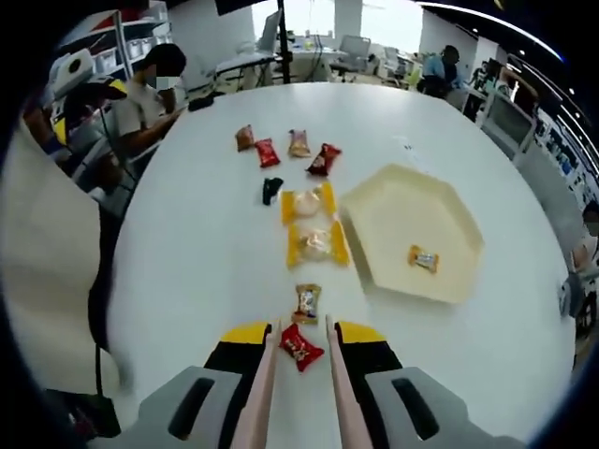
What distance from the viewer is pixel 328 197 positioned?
24.8 centimetres

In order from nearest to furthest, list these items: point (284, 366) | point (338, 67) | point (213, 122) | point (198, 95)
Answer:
point (284, 366), point (213, 122), point (338, 67), point (198, 95)

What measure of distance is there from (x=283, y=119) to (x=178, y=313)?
43.8cm

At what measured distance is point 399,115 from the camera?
451 millimetres

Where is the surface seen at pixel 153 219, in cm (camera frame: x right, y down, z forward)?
(-25.2, -2.0, 26.3)

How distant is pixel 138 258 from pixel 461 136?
34.06 inches

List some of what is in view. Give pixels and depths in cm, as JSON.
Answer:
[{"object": "brown packet", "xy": [305, 301], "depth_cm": 19.5}, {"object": "red snack packet", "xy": [301, 349], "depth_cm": 16.4}, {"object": "cream hexagonal tray", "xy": [402, 210], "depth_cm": 25.6}]

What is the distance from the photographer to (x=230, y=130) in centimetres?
39.5

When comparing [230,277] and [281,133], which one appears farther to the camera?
[281,133]

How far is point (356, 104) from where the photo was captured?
47.3cm

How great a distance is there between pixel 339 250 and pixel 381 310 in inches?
3.23

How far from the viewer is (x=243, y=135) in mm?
335

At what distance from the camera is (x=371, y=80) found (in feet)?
10.060

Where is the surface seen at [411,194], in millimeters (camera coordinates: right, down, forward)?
(168, -58, 272)

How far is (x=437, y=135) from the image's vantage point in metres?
0.405

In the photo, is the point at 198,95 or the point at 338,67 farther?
the point at 198,95

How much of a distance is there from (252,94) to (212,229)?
1.786 ft

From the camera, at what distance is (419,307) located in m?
0.188
